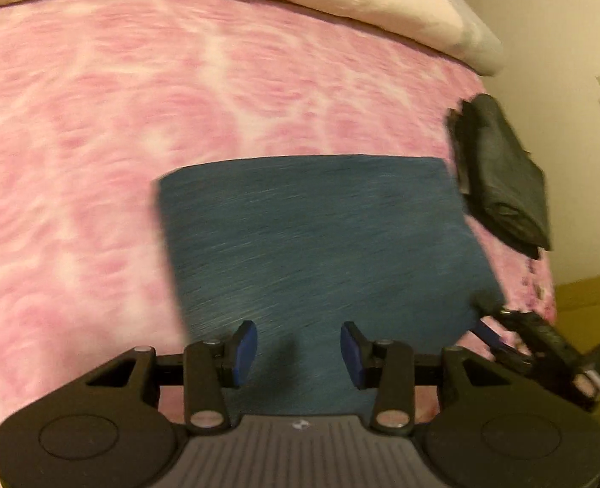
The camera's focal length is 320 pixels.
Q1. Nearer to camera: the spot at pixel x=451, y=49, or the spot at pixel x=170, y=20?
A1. the spot at pixel x=170, y=20

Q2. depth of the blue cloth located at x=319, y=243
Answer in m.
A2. 0.243 m

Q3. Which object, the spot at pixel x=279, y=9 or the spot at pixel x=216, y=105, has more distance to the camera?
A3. the spot at pixel x=279, y=9

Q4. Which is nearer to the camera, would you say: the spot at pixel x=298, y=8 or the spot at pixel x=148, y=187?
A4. the spot at pixel x=148, y=187

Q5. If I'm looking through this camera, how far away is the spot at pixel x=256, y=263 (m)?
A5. 0.223 m

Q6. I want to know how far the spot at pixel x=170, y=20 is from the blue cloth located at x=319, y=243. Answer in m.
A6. 0.288 m

